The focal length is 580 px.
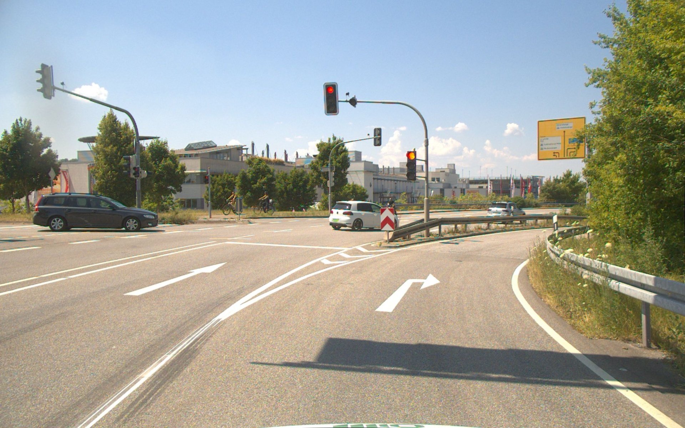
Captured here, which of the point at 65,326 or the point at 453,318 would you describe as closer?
the point at 65,326

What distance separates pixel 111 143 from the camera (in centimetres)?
4806

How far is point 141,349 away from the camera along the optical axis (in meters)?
5.85

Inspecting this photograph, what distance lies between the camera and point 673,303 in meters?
5.97

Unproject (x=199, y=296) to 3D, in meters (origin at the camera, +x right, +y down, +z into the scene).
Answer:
(-2.27, 1.25, 8.81)

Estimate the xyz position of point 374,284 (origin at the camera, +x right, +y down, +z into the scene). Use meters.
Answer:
(0.50, 1.35, 11.01)

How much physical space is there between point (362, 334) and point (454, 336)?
112 centimetres

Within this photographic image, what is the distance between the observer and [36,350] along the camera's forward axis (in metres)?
5.60

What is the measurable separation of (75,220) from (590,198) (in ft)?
63.4

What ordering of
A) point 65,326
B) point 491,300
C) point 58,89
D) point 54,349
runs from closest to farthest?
point 54,349 → point 65,326 → point 491,300 → point 58,89

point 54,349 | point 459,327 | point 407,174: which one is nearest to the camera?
point 54,349

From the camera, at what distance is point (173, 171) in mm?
59243

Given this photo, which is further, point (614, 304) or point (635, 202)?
point (635, 202)

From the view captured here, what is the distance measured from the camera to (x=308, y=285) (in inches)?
412

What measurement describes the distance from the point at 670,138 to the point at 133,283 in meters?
11.2

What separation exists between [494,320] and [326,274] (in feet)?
16.1

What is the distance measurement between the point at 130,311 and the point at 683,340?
6.72 metres

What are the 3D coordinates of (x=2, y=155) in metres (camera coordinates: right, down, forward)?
(-28.95, -4.40, 48.21)

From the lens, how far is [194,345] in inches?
237

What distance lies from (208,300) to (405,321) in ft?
9.73

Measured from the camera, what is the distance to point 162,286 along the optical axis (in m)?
9.69

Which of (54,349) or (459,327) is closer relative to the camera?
(54,349)

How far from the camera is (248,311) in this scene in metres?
7.89
